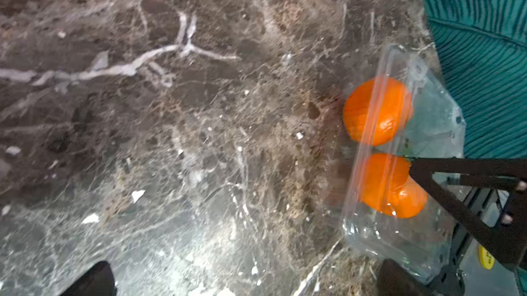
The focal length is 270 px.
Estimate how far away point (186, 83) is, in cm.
19.9
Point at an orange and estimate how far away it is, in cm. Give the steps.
Pixel: (398, 198)
Edge pixels: (390, 214), (401, 157)
Span in the image = √((401 - 390)² + (214 - 157)²) = 58 px
Real span ≈ 4.7 cm
Depth = focal length · real span / span in the image = 270 · 4.7 / 58 = 21.9 cm
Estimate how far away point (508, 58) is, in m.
0.416
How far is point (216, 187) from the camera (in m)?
0.206
